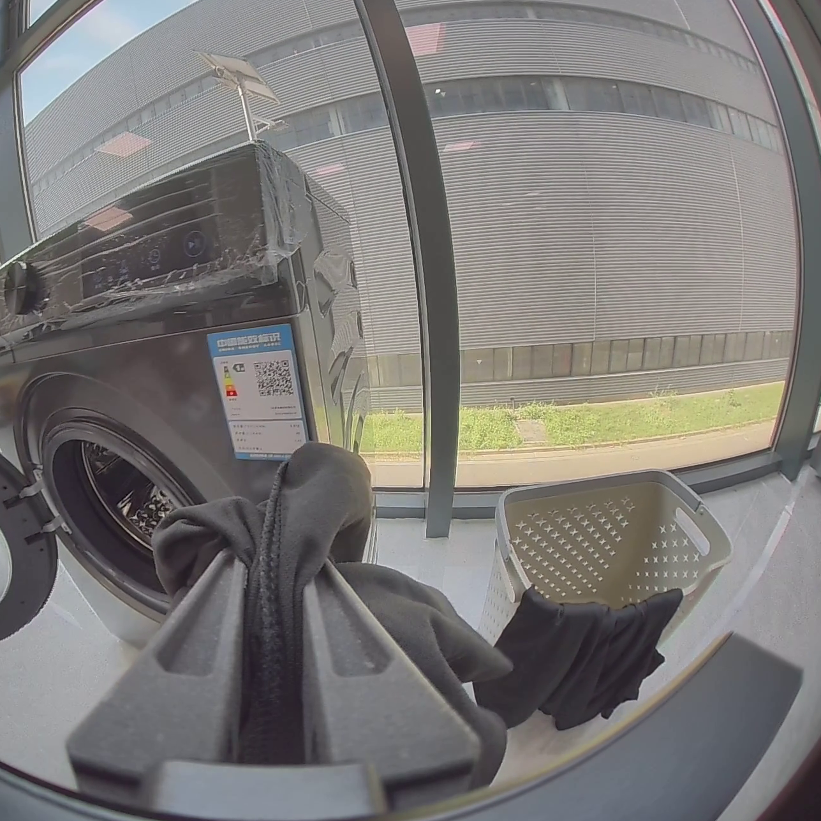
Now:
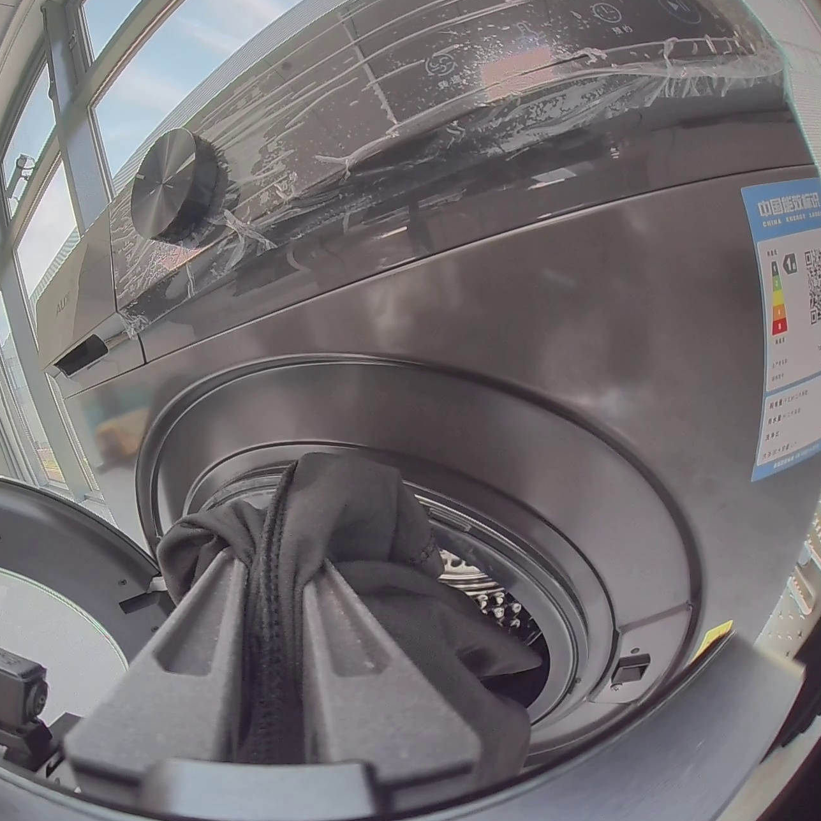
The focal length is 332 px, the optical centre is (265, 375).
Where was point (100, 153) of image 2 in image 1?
[17, 118]
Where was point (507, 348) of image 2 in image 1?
[124, 383]
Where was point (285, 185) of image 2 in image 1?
[56, 309]
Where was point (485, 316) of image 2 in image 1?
[115, 371]
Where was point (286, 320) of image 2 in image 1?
[63, 358]
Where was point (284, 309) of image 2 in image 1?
[62, 354]
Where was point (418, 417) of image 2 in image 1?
[110, 403]
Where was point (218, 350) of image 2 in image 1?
[43, 364]
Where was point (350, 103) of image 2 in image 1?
[75, 282]
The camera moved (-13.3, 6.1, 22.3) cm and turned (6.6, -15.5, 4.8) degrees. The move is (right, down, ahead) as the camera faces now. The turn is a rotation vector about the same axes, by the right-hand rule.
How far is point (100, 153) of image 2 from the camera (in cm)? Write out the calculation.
In image 1: (17, 118)
Lens distortion: too large to triangulate
Depth ≈ 124.3 cm
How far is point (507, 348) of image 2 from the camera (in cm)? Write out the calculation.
In image 1: (124, 383)
Lens distortion: too large to triangulate
Depth ≈ 10.2 cm
